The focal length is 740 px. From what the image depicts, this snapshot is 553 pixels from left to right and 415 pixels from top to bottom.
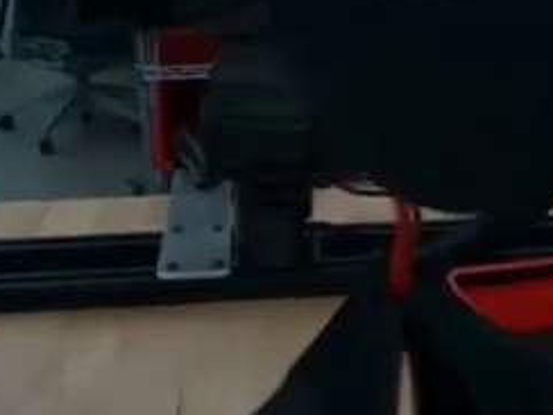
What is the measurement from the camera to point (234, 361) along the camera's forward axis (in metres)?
0.460

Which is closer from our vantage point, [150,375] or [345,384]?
[345,384]

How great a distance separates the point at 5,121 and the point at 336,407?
336.4 centimetres

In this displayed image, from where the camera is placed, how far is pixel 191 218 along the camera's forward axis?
0.574m

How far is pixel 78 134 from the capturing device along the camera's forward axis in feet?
10.007

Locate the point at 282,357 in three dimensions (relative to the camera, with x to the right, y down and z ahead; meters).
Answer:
(0.004, 0.093, 0.461)

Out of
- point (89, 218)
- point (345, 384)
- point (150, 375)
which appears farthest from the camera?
point (89, 218)

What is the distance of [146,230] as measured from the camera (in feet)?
2.001

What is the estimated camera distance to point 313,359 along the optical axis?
0.255 ft

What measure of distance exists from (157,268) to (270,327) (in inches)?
3.75

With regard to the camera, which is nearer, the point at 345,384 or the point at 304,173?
the point at 345,384

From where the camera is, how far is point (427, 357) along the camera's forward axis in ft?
0.275

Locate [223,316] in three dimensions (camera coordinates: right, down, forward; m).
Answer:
(-0.035, 0.073, 0.504)

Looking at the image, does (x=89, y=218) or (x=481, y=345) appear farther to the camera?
(x=89, y=218)

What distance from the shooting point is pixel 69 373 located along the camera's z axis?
0.455m

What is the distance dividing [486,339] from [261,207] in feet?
1.395

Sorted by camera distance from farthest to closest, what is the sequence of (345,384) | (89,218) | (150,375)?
1. (89,218)
2. (150,375)
3. (345,384)

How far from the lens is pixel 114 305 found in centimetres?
51.7

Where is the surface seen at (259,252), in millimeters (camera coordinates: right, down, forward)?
(-11, 31, 515)

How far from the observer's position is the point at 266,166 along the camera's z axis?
479mm

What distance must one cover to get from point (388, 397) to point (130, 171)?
2.678m

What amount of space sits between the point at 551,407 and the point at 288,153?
16.04 inches

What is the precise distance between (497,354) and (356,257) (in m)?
0.461
